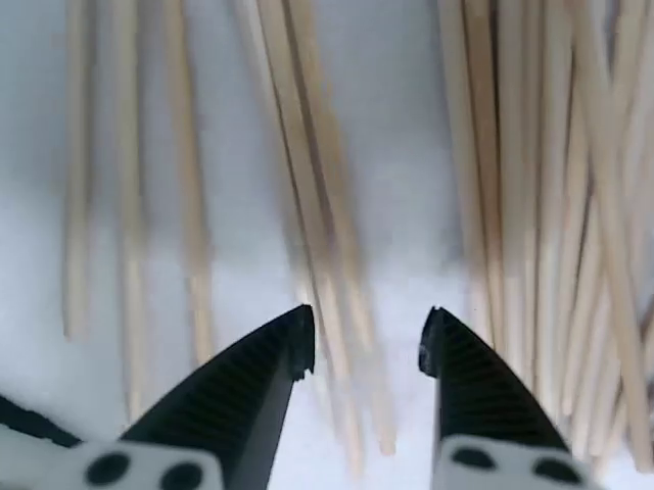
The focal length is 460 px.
<question>Which is farther out, pixel (x=623, y=434) or pixel (x=282, y=134)?</question>
<answer>pixel (x=623, y=434)</answer>
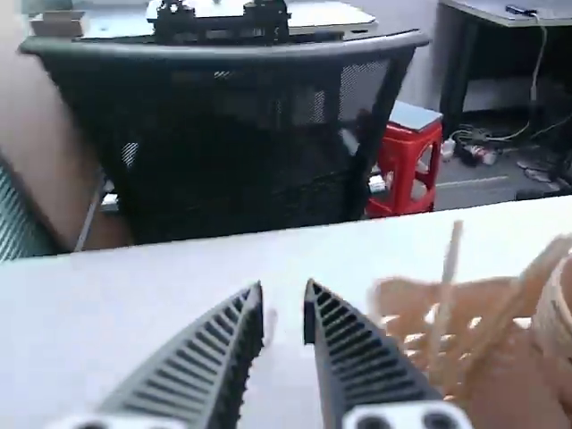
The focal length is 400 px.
<question>Which is farther out, pixel (x=517, y=46) or pixel (x=42, y=239)?</question>
<answer>pixel (x=517, y=46)</answer>
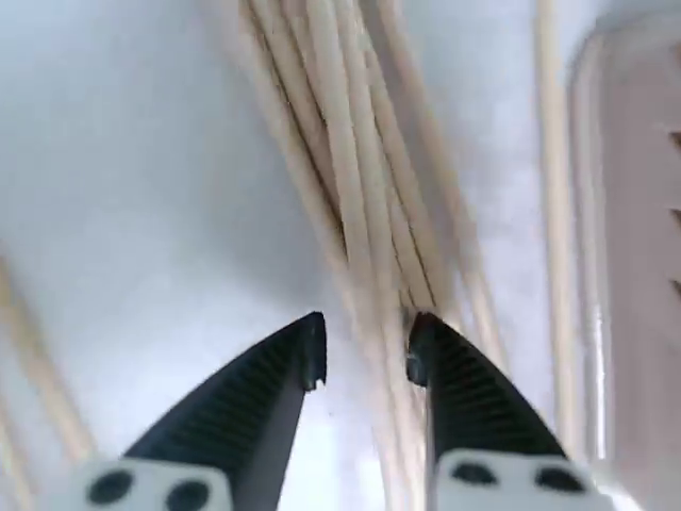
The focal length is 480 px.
<question>Which is farther out, pixel (x=250, y=385) or pixel (x=152, y=195)?</question>
<answer>pixel (x=152, y=195)</answer>
